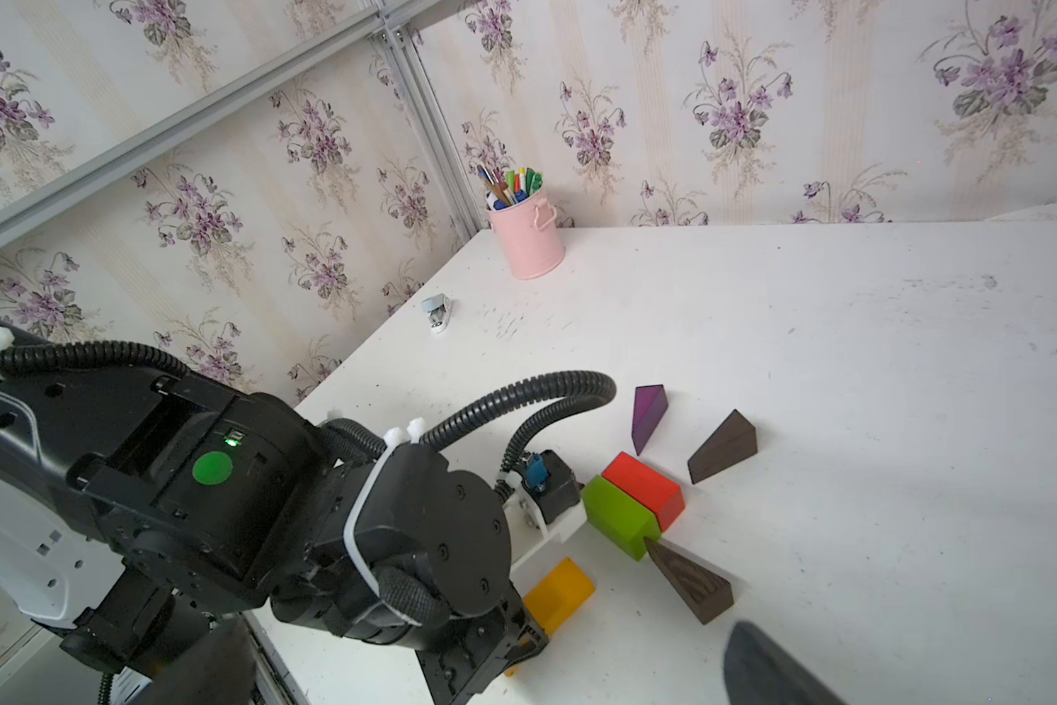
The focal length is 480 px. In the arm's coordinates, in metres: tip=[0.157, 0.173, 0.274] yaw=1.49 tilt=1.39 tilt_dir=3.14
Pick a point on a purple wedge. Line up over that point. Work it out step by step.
Purple wedge: at (646, 416)
Spot straight below the gripper: below the picture
Offset right in the picture ≈ 0.061 m
Offset up in the picture ≈ 0.287 m
Picture right, in the arm's axes = (cos(yaw), sin(yaw)) = (cos(1.49), sin(1.49)) = (0.081, 0.997)
Picture up, in the arm's axes = (-sin(yaw), cos(yaw)) = (-0.997, 0.081)
Move = offset right × picture right + offset up × picture up = 0.061 × (0.081, 0.997) + 0.287 × (-0.997, 0.081) = (-0.281, 0.084) m
Target = tip + move = (0.157, 0.173) + (-0.281, 0.084) = (-0.124, 0.257) m
Length of the move = √((-0.281)² + 0.084²) = 0.293 m
Lined up to begin with (within 0.02 m)? 0.293 ≥ 0.02, so no
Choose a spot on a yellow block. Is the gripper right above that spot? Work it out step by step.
Yellow block: at (561, 589)
Spot straight below the gripper: below the picture
Offset right in the picture ≈ -0.044 m
Offset up in the picture ≈ 0.161 m
Picture right, in the arm's axes = (cos(yaw), sin(yaw)) = (cos(1.49), sin(1.49)) = (0.081, 0.997)
Picture up, in the arm's axes = (-sin(yaw), cos(yaw)) = (-0.997, 0.081)
Move = offset right × picture right + offset up × picture up = -0.044 × (0.081, 0.997) + 0.161 × (-0.997, 0.081) = (-0.164, -0.031) m
Target = tip + move = (0.157, 0.173) + (-0.164, -0.031) = (-0.007, 0.142) m
Length of the move = √((-0.164)² + (-0.031)²) = 0.167 m
Lined up (within 0.02 m)? 0.167 ≥ 0.02, so no
